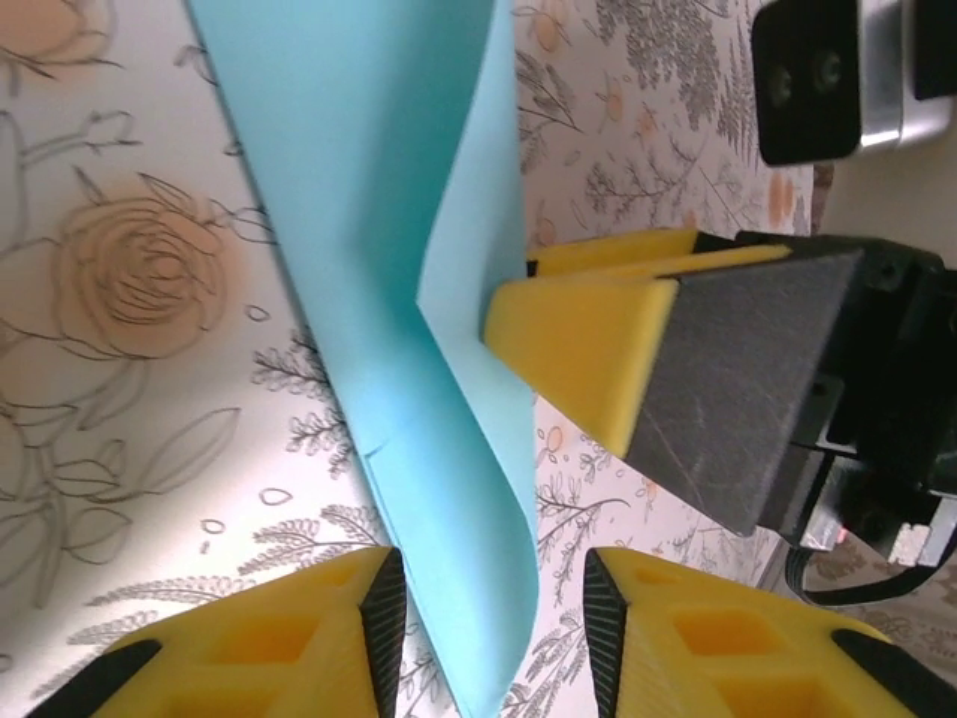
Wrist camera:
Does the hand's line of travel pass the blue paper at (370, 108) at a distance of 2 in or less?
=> No
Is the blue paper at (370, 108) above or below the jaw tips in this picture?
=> Above
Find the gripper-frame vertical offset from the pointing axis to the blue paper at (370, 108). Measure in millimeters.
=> Up by 66 mm
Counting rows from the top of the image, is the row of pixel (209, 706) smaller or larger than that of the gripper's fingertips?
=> Larger
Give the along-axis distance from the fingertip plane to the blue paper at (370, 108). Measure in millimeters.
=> 66 mm
